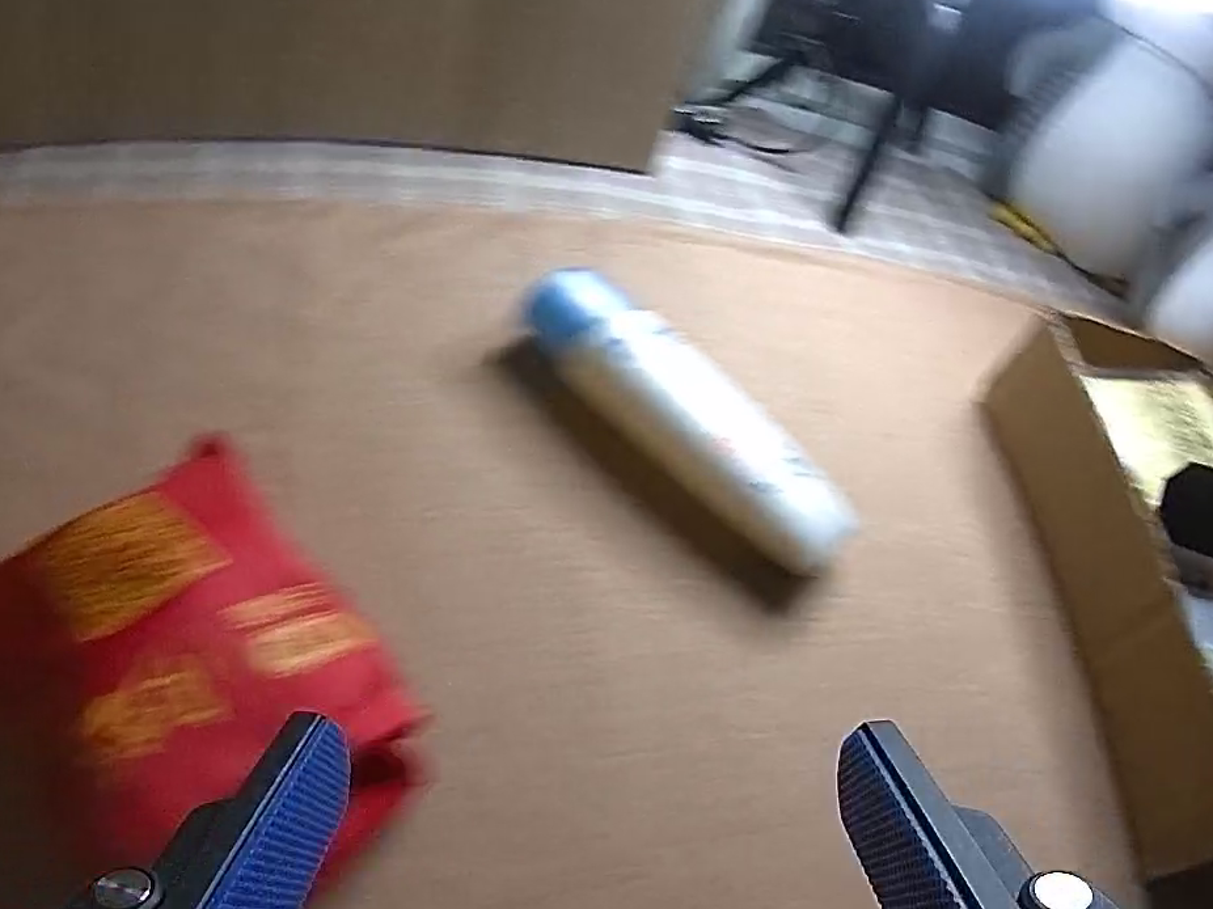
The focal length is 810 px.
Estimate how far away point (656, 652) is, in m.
0.252
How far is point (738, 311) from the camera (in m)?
0.358
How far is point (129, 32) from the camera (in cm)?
28.2
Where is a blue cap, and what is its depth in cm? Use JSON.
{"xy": [571, 301], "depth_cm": 28.9}
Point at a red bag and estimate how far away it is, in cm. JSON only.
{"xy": [148, 645], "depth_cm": 16.1}
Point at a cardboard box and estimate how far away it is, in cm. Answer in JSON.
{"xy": [1190, 762], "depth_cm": 23.4}
